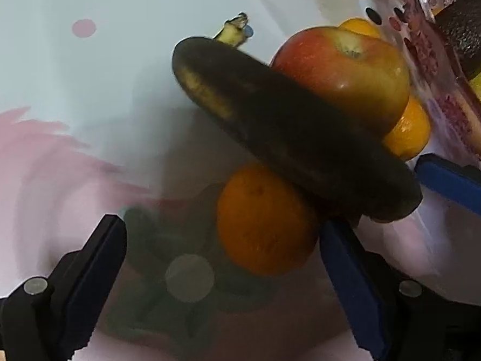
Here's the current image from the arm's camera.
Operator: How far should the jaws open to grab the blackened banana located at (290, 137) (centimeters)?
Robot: 3.0
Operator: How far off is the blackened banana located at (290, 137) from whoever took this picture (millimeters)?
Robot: 101
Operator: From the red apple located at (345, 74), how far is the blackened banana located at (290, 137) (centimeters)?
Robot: 4.5
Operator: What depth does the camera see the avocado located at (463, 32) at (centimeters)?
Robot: 18.5
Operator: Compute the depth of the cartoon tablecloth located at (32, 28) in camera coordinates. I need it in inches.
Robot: 5.7
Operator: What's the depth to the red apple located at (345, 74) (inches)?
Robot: 4.9
